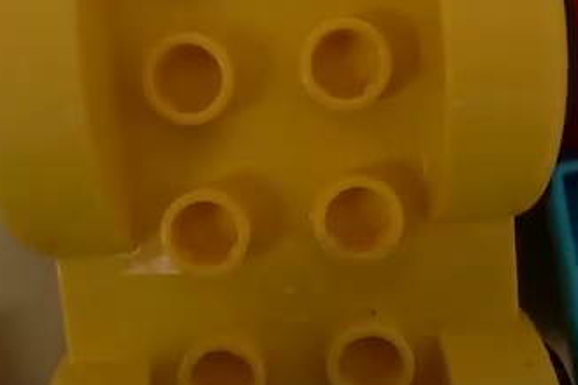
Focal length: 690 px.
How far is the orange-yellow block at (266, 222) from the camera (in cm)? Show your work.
Actual size ≈ 4.8 cm
Edges: (16, 232), (513, 214)
Size in the image = √((513 - 16)² + (232 - 214)²) = 497 px
Depth = focal length × actual size / size in the image = 690 × 4.8 / 497 = 6.7 cm
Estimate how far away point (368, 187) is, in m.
0.067
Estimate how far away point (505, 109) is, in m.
0.061
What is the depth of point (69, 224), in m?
0.065
